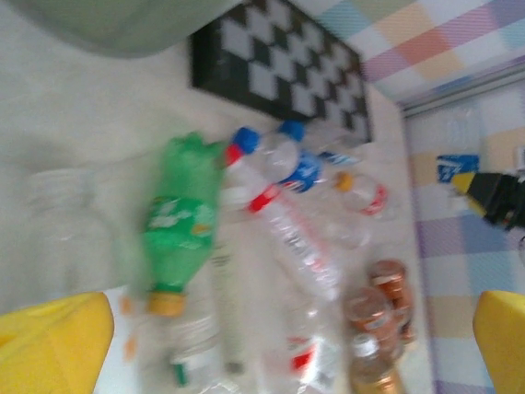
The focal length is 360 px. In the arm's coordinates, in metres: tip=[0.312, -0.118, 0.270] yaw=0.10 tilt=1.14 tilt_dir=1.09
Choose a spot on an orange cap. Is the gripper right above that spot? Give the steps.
Orange cap: at (167, 304)
Spot straight below the gripper: (4, 323)
Gap right in the picture ~ 0.095 m
Gap up in the picture ~ 0.014 m
Picture right, in the arm's axes = (cos(yaw), sin(yaw)) = (cos(0.10), sin(0.10)) = (0.995, 0.100)
Picture up, in the arm's axes = (-sin(yaw), cos(yaw)) = (-0.100, 0.995)
Move = gap right * picture right + gap up * picture up = 0.095 * (0.995, 0.100) + 0.014 * (-0.100, 0.995) = (0.093, 0.023) m
Goal = tip + move = (0.312, -0.118) + (0.093, 0.023) = (0.405, -0.095) m
Length of the move = sqrt(0.093**2 + 0.023**2) = 0.096 m
Lined up (within 0.02 m)? 0.096 >= 0.02, so no
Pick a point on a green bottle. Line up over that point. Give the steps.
Green bottle: at (179, 235)
Spot straight below the gripper: (4, 323)
Gap right in the picture ~ 0.088 m
Gap up in the picture ~ 0.067 m
Picture right, in the arm's axes = (cos(yaw), sin(yaw)) = (cos(0.10), sin(0.10)) = (0.995, 0.100)
Picture up, in the arm's axes = (-sin(yaw), cos(yaw)) = (-0.100, 0.995)
Move = gap right * picture right + gap up * picture up = 0.088 * (0.995, 0.100) + 0.067 * (-0.100, 0.995) = (0.081, 0.075) m
Goal = tip + move = (0.312, -0.118) + (0.081, 0.075) = (0.393, -0.043) m
Length of the move = sqrt(0.081**2 + 0.075**2) = 0.110 m
Lined up before moving (within 0.02 m)? 0.110 >= 0.02, so no
